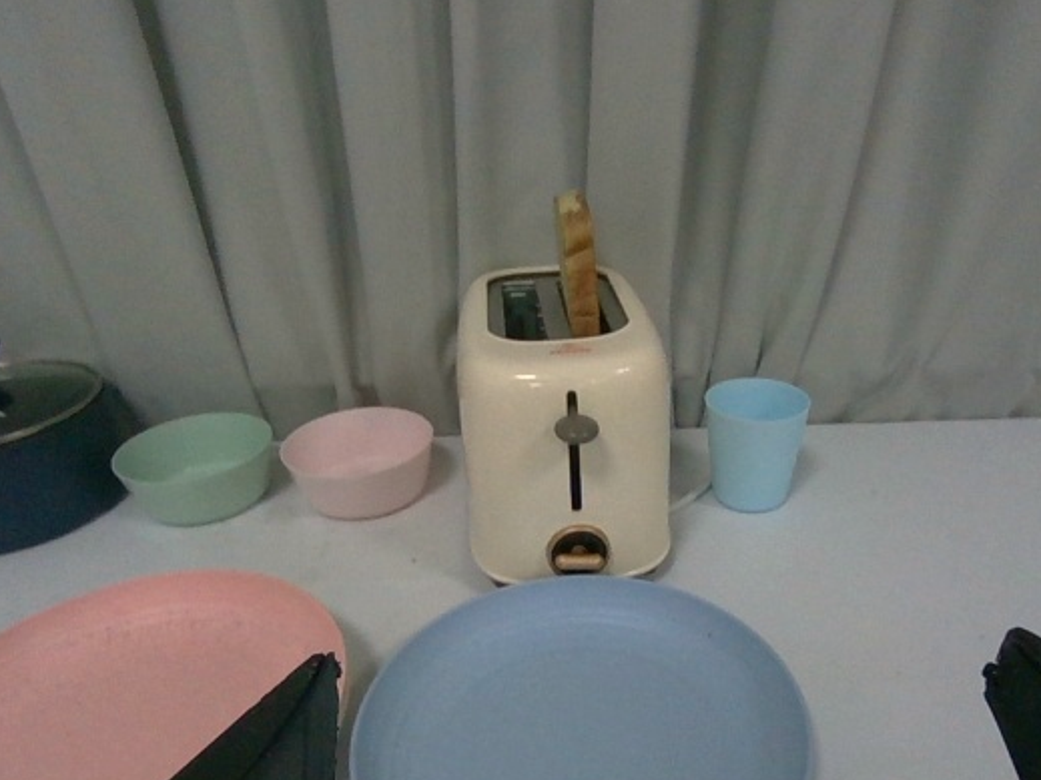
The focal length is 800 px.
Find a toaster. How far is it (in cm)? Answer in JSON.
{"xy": [564, 418], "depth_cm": 44.1}
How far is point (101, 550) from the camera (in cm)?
58.3
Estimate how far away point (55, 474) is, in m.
0.58
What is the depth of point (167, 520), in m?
0.60
